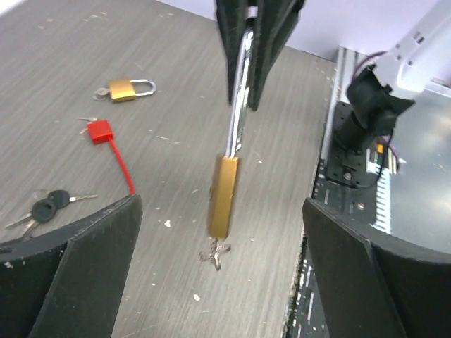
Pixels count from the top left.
Measured from the fingertips, the brass padlock at [121, 88] is 42.3 cm away.
The distance from the fingertips to the key at [61, 198] is 32.4 cm.
